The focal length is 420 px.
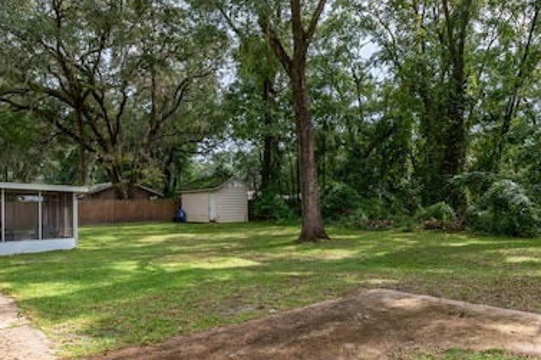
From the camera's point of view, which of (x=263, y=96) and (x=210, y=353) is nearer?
(x=210, y=353)

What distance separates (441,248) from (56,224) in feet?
34.3

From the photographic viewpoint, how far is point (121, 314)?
16.0ft

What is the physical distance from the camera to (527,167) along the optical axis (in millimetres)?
13617

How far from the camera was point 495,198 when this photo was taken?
12575 millimetres

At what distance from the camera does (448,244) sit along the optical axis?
10862mm

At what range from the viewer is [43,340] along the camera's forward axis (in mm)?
3975

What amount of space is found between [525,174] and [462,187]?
222cm

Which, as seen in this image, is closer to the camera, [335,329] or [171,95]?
[335,329]

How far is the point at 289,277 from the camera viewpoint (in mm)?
7028

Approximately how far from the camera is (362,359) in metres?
3.36

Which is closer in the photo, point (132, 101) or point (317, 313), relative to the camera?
point (317, 313)

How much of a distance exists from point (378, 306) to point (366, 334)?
1121mm

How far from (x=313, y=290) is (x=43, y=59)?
58.7 ft

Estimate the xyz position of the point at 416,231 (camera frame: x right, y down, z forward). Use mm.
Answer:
(4944, 1782, 14513)

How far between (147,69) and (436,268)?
705 inches

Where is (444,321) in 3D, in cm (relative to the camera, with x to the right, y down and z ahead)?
(178, 147, 435)

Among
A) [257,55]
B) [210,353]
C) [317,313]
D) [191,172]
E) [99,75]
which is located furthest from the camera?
[191,172]

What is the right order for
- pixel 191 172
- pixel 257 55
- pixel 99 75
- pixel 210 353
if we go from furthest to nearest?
pixel 191 172, pixel 99 75, pixel 257 55, pixel 210 353

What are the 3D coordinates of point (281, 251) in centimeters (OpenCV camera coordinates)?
(27, 180, 1050)

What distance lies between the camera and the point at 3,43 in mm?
17704

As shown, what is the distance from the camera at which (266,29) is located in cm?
1201

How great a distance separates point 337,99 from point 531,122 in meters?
8.24
